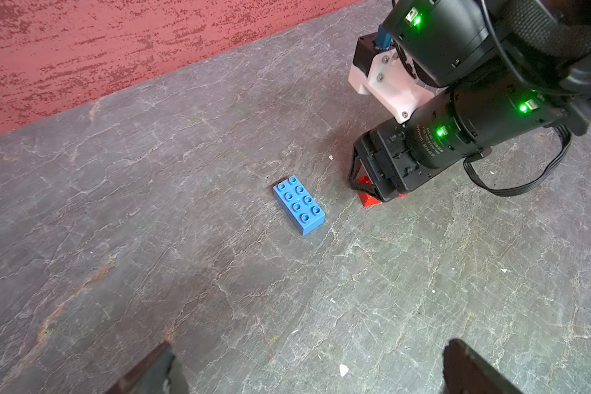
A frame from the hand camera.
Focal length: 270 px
Question: What does the blue lego brick at pixel 293,196 measure across?
Answer: Approximately 3.5 centimetres

Question: Can you tell how far the blue lego brick at pixel 293,196 is from the camera?
Answer: Approximately 32.0 centimetres

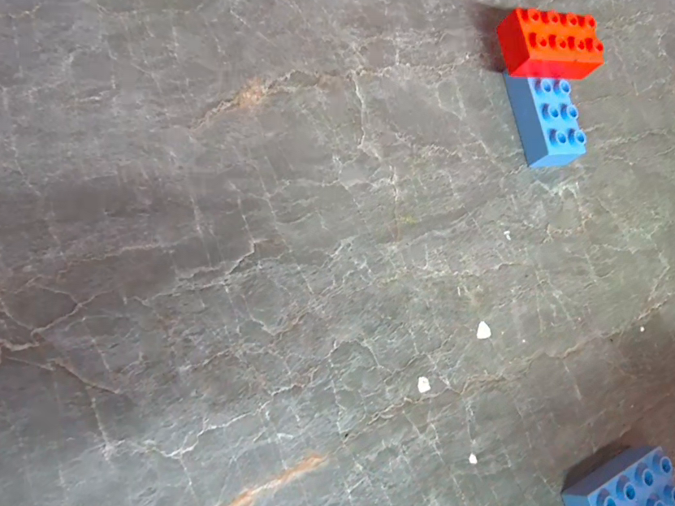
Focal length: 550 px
Question: Can you tell how far the red lego brick at pixel 551,44 is from the camera?
Answer: Approximately 32.4 centimetres

